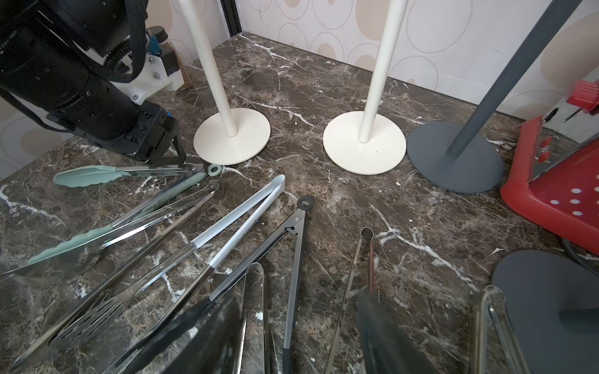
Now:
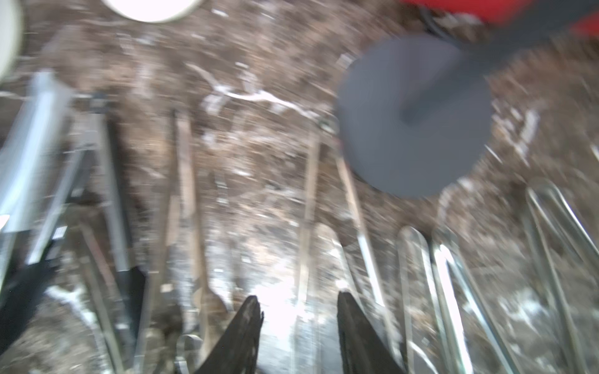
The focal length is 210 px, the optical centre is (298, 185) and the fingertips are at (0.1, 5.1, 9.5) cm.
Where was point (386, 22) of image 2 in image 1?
[527, 235]
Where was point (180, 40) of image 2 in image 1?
[367, 189]
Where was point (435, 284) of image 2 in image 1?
out of view
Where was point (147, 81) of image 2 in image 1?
[337, 203]
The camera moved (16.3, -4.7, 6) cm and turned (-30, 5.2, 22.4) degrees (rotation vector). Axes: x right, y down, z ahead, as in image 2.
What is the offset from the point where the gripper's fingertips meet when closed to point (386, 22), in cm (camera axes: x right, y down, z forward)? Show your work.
Match in image 1: (527, 235)
Lens distortion: small
Corrected for the turn = (527, 235) rotated by (30, -5.2, -22.4) degrees = (494, 33)
Parallax in x = 494 - 386 = 108 px
Pixels from centre = 494 - 298 = 196 px
Depth = (focal length * move right - pixels from centre * move ahead) / parallax = (210 * 16.3 - 196 * 6) / 108 = (3423 - 1176) / 108 = 2247 / 108 = 20.8 cm
Right of the camera: about 8.8 cm
Down from the camera: about -15.2 cm
Offset = (right, down, depth) - fingertips = (8.8, -15.2, 20.8) - (0.1, 5.1, 9.5) = (8.7, -20.3, 11.3) cm
Would the fingertips close on that exact spot? no
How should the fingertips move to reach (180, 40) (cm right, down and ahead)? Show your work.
Match in image 1: (367, 189)
Lens distortion: small
Corrected for the turn = (367, 189) rotated by (30, -5.2, -22.4) degrees = (329, 45)
Parallax in x = 329 - 180 = 149 px
Pixels from centre = 329 - 298 = 31 px
Depth = (focal length * move right - pixels from centre * move ahead) / parallax = (210 * 16.3 - 31 * 6) / 149 = (3423 - 186) / 149 = 3237 / 149 = 21.7 cm
Right of the camera: about -12.2 cm
Down from the camera: about -14.0 cm
Offset = (right, down, depth) - fingertips = (-12.2, -14.0, 21.7) - (0.1, 5.1, 9.5) = (-12.3, -19.1, 12.2) cm
Would the fingertips close on that exact spot? no
